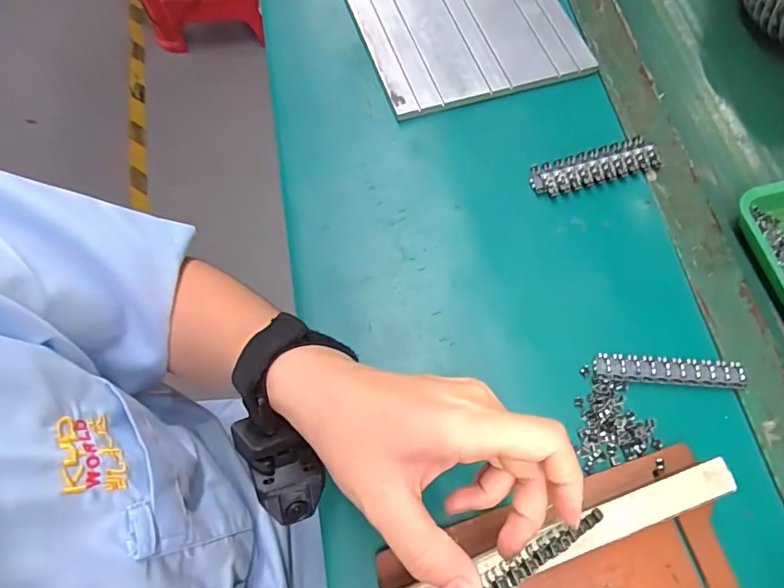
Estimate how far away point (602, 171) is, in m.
0.407
